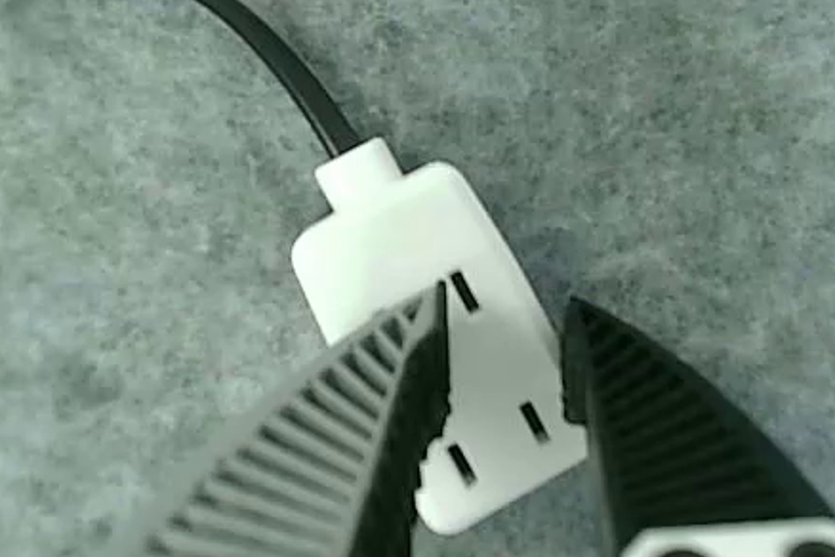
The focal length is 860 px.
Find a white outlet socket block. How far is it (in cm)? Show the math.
Location: (418, 245)
Edge pixels: (341, 155), (527, 492)
Size in pixels = sqrt((527 - 341)**2 + (492 - 155)**2) = 385 px
Actual size ~ 5.8 cm
Distance from the camera = focal length * actual size / size in pixels = 860 * 5.8 / 385 = 13.0 cm
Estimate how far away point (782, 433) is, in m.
0.152
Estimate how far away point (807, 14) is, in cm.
15.0
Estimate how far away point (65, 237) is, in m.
0.132
